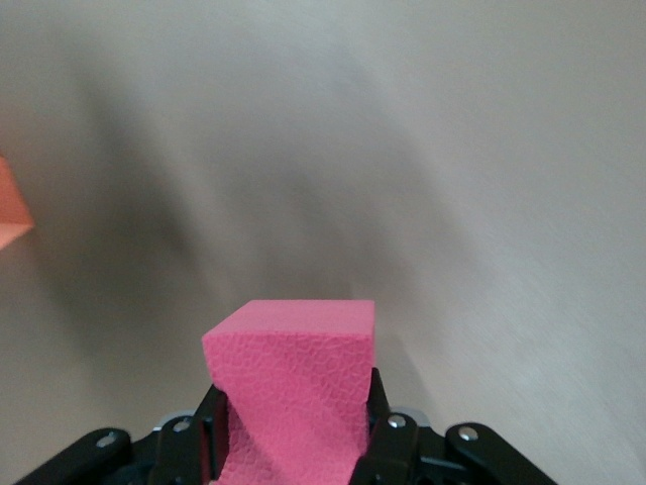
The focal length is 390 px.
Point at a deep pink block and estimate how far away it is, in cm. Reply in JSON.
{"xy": [290, 361], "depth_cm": 13.1}
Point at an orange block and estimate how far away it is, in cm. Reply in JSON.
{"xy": [16, 221], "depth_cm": 27.8}
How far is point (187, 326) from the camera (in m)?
0.26
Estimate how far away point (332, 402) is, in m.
0.13
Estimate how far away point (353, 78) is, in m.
0.23
